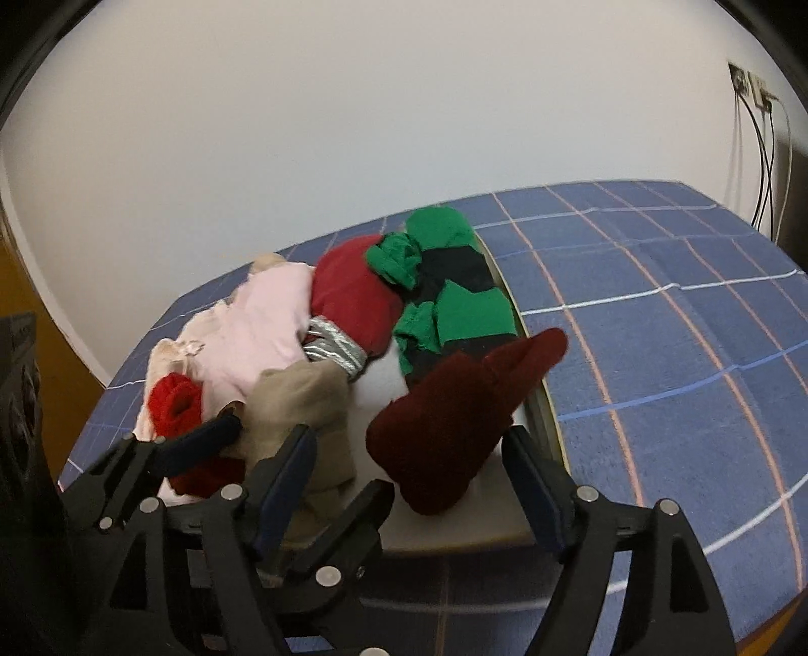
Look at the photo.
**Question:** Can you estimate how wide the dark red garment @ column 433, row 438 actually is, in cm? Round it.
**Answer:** Probably around 4 centimeters.

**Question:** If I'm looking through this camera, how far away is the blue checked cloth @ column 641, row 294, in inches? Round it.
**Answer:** 7 inches from the camera.

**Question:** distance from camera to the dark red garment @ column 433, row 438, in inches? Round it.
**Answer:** Around 4 inches.

